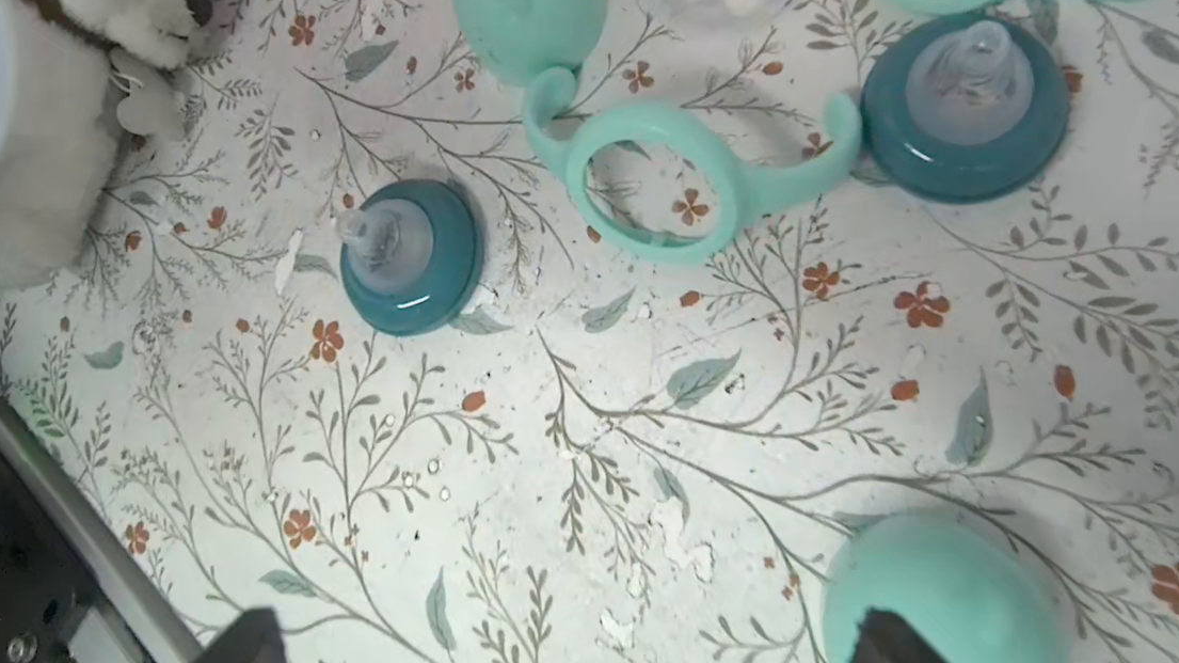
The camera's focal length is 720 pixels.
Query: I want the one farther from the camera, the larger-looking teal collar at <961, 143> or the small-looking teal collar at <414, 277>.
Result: the small-looking teal collar
